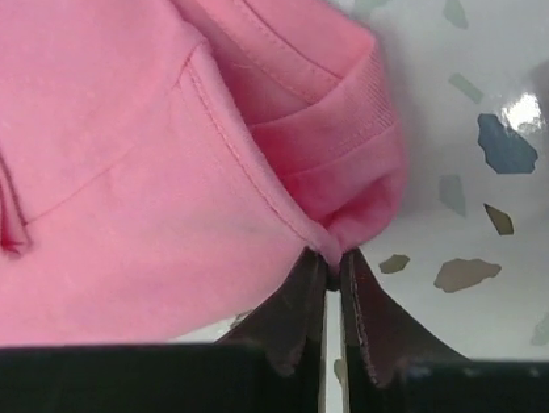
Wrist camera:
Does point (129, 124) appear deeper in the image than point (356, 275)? yes
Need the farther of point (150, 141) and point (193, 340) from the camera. point (193, 340)
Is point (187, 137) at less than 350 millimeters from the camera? yes
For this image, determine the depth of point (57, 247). 190 millimeters
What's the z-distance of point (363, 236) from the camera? 149 millimeters
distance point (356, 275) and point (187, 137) 67 millimeters
